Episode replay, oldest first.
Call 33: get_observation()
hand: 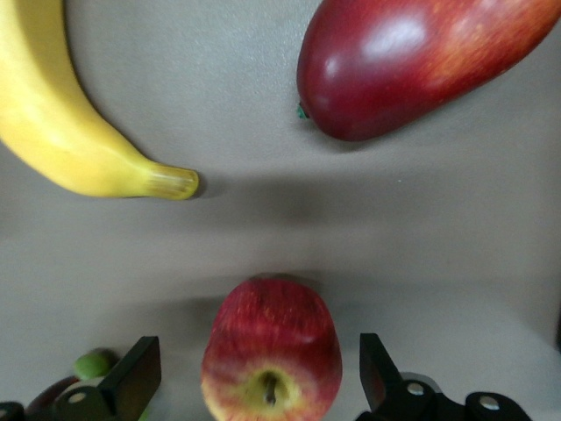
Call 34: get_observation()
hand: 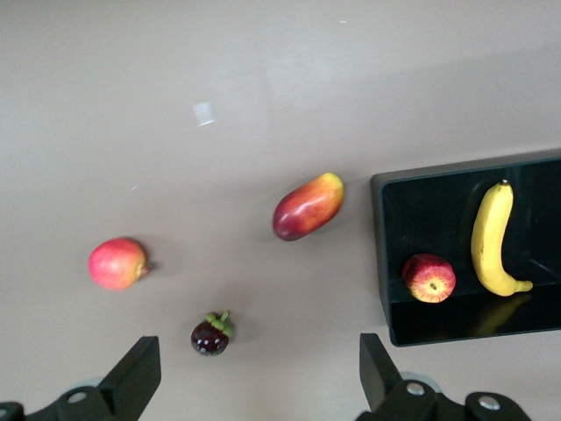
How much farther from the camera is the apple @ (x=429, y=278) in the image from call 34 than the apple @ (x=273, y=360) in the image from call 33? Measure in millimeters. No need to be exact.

340 mm.

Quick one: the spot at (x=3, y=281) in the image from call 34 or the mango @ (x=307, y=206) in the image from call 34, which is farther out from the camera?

The spot at (x=3, y=281) in the image from call 34.

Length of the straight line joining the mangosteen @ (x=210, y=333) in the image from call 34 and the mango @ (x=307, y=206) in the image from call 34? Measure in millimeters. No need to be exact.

261 mm.

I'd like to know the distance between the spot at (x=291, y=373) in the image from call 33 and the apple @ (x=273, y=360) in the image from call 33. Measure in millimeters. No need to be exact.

11 mm.

